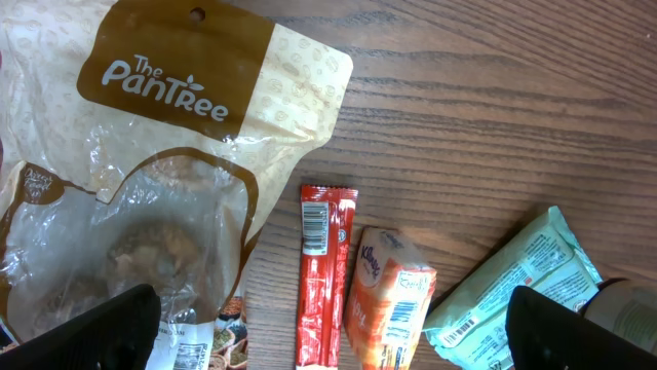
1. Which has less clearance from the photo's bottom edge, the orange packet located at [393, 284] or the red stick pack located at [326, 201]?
the orange packet
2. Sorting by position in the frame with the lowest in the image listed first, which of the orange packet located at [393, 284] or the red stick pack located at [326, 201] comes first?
the orange packet
